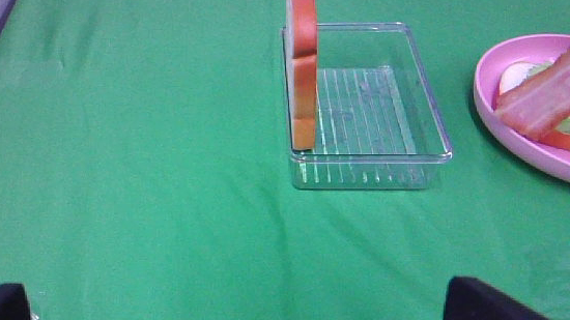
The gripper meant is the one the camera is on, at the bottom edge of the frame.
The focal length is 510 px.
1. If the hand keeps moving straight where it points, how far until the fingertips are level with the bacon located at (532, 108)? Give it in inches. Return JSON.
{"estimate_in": 13.6}
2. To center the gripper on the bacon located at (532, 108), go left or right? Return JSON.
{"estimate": "right"}
